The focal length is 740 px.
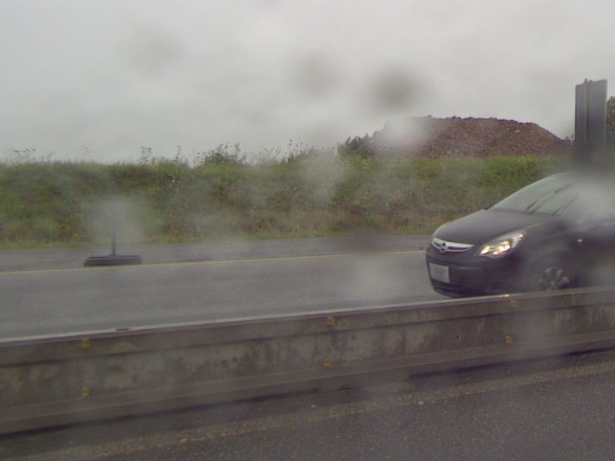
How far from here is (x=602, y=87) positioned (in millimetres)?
16587

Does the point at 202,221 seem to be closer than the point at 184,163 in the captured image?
Yes

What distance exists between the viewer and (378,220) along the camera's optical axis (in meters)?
20.7

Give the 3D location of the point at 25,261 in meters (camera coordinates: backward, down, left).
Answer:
(-11.64, 0.40, 4.02)

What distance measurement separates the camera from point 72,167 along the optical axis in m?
20.7

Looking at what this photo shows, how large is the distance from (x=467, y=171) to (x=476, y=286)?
649 inches

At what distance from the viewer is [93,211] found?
1926 centimetres

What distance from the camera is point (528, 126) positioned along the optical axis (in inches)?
1534

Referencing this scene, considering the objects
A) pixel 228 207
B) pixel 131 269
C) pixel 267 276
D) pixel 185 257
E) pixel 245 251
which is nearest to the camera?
pixel 267 276

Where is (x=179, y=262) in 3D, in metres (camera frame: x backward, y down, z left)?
(-11.21, 0.42, 1.81)

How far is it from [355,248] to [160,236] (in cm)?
465

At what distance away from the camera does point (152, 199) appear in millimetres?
20205

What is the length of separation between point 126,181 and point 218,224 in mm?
2988

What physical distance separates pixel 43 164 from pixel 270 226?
666 cm

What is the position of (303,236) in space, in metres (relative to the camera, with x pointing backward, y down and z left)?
(-14.98, 0.12, 0.04)

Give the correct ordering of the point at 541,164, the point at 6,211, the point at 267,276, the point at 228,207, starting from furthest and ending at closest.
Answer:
the point at 541,164
the point at 228,207
the point at 6,211
the point at 267,276

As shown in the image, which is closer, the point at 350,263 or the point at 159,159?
the point at 350,263

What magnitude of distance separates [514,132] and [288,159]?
57.2 ft

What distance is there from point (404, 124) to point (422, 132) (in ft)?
4.29

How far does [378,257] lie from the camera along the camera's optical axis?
453 inches

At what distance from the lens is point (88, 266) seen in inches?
427

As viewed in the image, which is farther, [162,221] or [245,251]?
[162,221]

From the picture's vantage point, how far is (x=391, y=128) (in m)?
36.7
